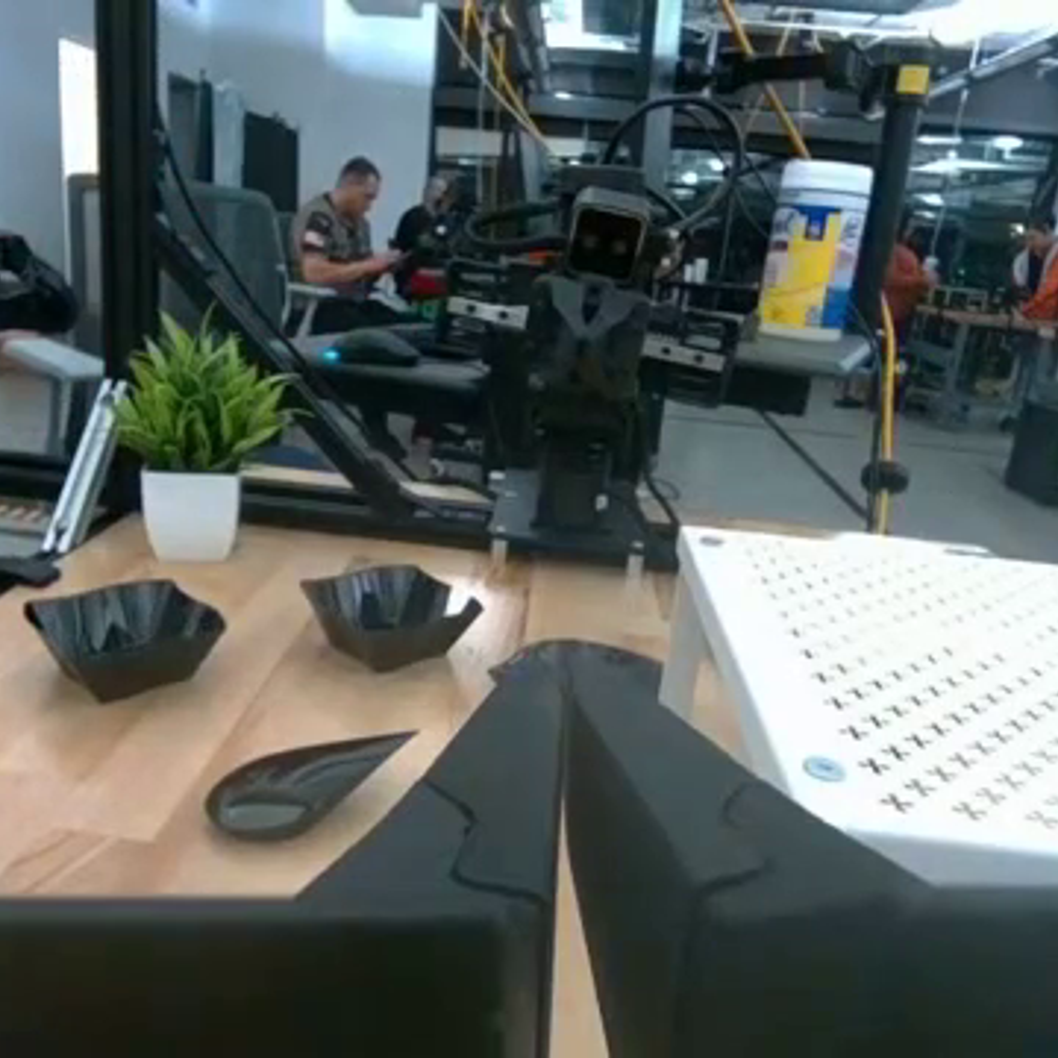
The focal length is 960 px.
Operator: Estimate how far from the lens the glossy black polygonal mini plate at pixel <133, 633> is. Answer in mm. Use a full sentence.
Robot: The camera is separated from the glossy black polygonal mini plate at pixel <133, 633> by 500 mm.
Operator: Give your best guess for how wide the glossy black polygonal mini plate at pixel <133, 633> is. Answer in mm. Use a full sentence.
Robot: Width-wise, the glossy black polygonal mini plate at pixel <133, 633> comes in at 86 mm.
